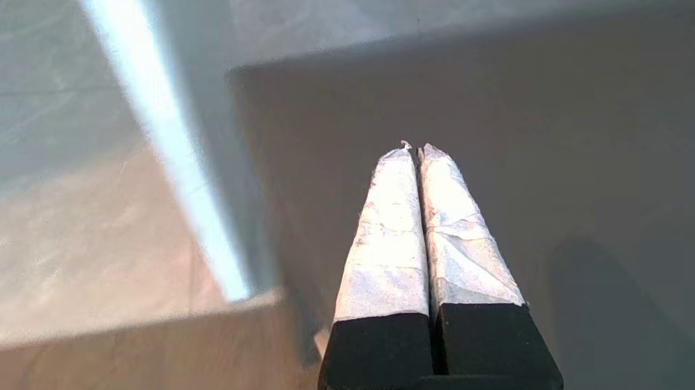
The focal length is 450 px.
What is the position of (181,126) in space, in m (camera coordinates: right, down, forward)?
(-0.161, -0.068, 0.447)

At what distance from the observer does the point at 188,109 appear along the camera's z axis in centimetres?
44.4

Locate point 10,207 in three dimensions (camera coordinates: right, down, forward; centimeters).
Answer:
(-64.4, 2.3, 89.5)

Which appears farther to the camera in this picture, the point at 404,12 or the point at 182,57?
the point at 404,12

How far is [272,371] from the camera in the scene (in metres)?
0.737

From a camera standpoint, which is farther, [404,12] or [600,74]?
[404,12]

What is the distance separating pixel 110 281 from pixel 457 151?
0.749 m

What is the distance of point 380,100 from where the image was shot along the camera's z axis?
11.47 inches

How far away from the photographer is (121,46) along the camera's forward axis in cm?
36.6

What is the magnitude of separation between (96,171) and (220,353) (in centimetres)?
48.4

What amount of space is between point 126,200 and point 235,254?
1.230 ft

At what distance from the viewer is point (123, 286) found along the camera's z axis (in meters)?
0.810

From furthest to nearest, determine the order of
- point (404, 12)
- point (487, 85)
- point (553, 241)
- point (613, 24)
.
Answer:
point (404, 12) > point (613, 24) > point (487, 85) > point (553, 241)

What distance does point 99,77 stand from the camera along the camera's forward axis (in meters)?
1.126

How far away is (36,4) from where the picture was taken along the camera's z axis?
1.287 metres

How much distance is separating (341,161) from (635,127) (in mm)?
202

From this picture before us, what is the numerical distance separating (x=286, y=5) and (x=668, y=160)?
1.274 metres

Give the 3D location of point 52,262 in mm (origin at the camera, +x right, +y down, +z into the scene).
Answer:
(-525, 121, 832)

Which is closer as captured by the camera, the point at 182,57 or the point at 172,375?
the point at 182,57

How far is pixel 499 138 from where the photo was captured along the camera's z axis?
27.7cm

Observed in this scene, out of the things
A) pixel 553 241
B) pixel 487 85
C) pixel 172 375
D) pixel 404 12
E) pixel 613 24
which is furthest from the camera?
pixel 404 12

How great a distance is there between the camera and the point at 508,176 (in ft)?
0.847

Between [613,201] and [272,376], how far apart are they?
0.624 meters
